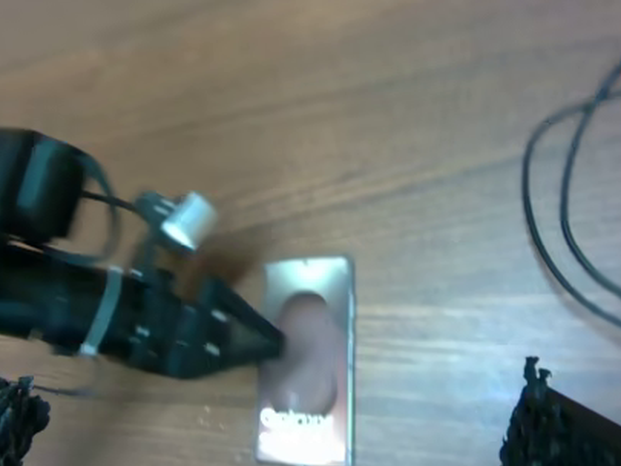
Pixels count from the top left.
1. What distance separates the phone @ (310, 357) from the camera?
Maybe 0.406 metres.
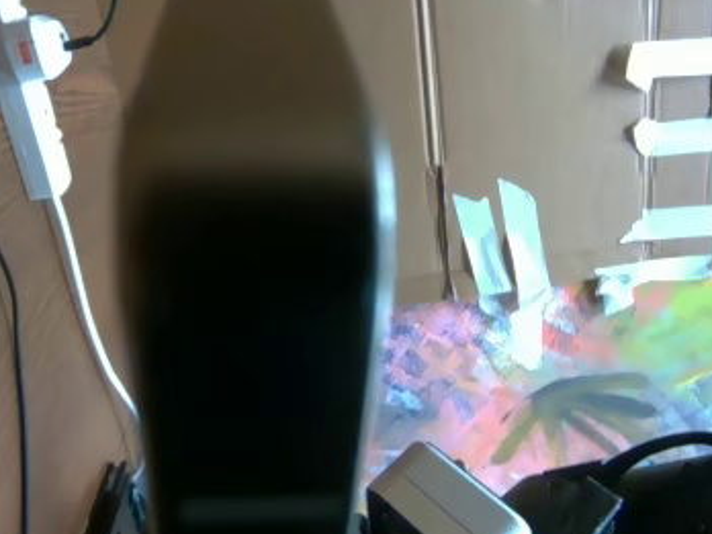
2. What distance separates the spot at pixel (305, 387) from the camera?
Maybe 0.052 metres.
